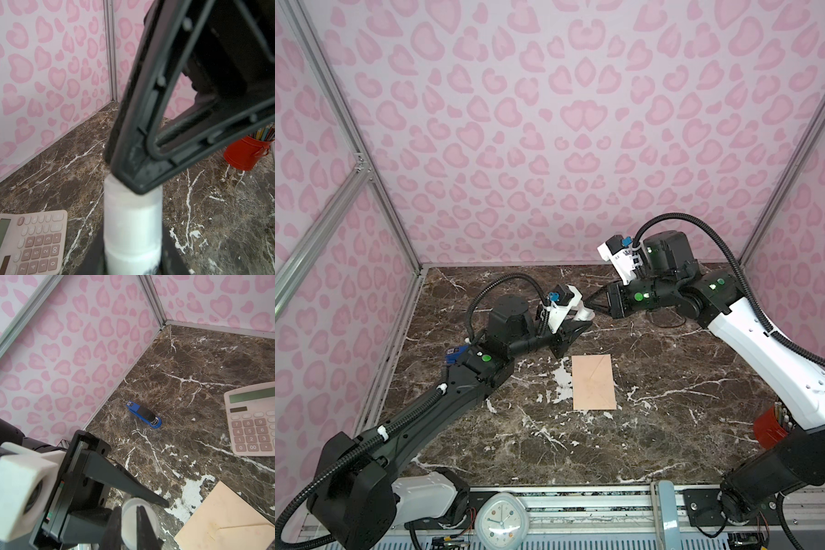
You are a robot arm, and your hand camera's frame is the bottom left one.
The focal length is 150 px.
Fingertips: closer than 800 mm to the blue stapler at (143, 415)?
Yes
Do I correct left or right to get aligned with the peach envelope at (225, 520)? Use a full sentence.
In this image, the peach envelope at (225, 520) sits on the gripper's right.
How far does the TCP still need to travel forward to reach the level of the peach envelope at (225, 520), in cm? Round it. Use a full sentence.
In the pointing direction, the distance still to close between the jaws and the peach envelope at (225, 520) is 13 cm.
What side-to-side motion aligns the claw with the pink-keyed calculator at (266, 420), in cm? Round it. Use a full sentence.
The lateral offset of the pink-keyed calculator at (266, 420) from the gripper fingertips is 30 cm right.
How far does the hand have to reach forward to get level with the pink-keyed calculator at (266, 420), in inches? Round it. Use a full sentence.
The forward offset of the pink-keyed calculator at (266, 420) from the gripper's fingertips along the approach axis is 9 in.
